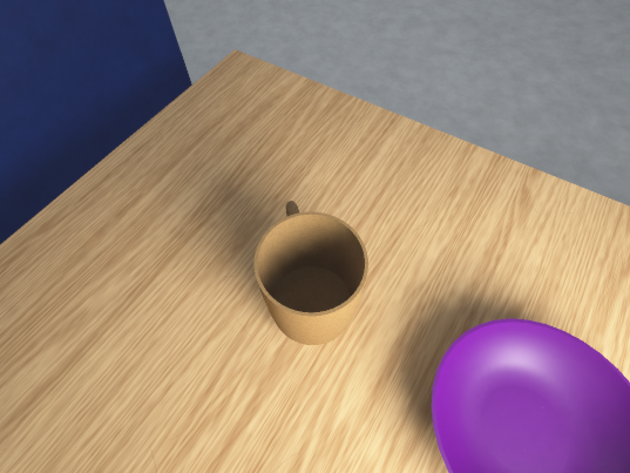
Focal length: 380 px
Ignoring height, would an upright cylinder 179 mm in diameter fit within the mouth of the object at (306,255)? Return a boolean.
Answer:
false
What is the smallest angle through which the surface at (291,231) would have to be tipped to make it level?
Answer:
about 89 degrees
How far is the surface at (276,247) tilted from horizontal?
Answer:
about 89 degrees
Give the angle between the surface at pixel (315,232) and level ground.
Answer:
about 89 degrees
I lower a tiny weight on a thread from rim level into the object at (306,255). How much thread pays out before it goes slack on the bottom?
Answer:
about 101 mm
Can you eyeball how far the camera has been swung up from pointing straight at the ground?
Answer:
about 29 degrees
